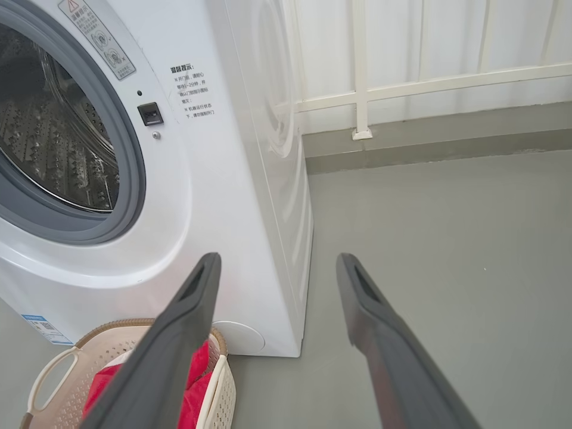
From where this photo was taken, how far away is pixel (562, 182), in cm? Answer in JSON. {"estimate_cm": 86.1}
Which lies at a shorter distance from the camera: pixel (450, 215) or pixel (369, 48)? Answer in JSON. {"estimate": "pixel (450, 215)"}
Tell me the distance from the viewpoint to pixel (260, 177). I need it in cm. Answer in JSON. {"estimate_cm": 34.9}
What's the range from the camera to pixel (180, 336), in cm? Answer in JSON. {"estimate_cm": 7.1}
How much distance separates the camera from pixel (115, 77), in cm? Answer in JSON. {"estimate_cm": 29.6}
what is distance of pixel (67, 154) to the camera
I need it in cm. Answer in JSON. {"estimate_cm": 67.5}
